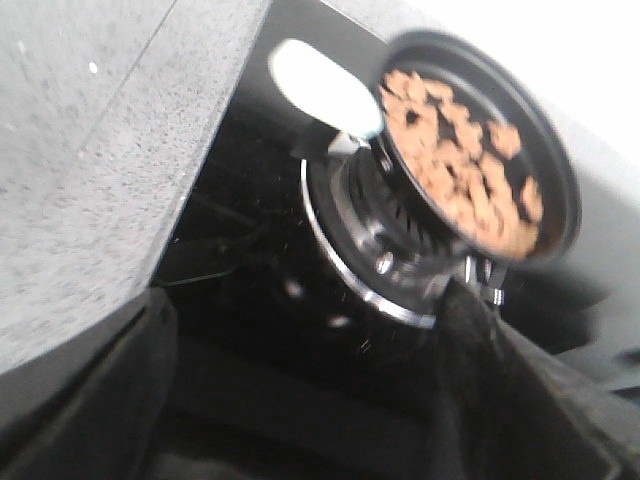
Looking at this photo, what's the depth of the meat at [460, 161]? Use cm. Answer in JSON.
Answer: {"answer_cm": 31.3}
What is the distance between the camera and the spot at [514, 372]? Use cm. Answer in JSON.
Answer: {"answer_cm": 8.3}
What is the depth value of the spot at [114, 453]? Use cm. Answer in JSON.
Answer: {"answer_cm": 8.4}
Report the depth value at the spot at [135, 426]. Use cm. Answer in JSON.
Answer: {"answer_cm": 9.2}
What distance separates the meat at [460, 161] from the spot at [514, 372]? Use cm. Answer in JSON.
Answer: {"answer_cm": 24.5}
Let me know the depth of the spot at [460, 286]. Use cm. Answer in JSON.
Answer: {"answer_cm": 10.8}
depth from camera for the spot at [400, 254]
Use cm. Answer in JSON.
Answer: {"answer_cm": 31.9}
